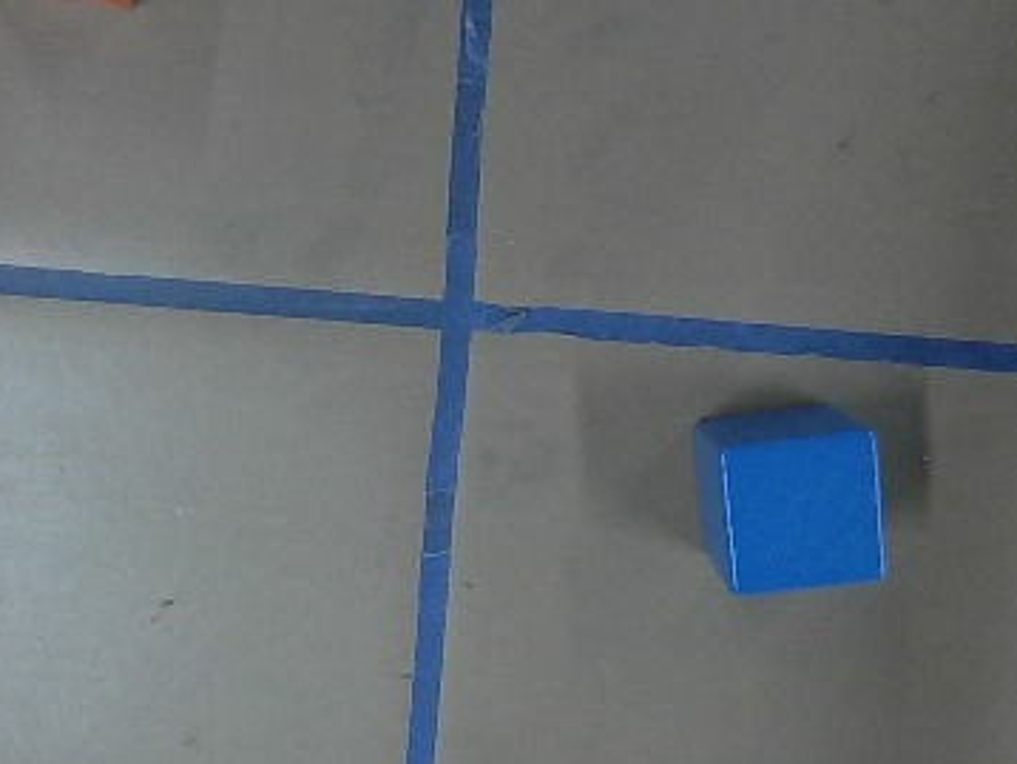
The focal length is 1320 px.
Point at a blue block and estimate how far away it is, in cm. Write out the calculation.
Location: (788, 475)
Edges: (782, 411), (800, 586)
Size in the image = √((800 - 782)² + (586 - 411)²) = 176 px
Physical size ≈ 5.8 cm
Depth = focal length · physical size / size in the image = 1320 · 5.8 / 176 = 43.5 cm
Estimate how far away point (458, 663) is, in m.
0.469
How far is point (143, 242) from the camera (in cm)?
44.0
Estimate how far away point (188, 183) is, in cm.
43.7
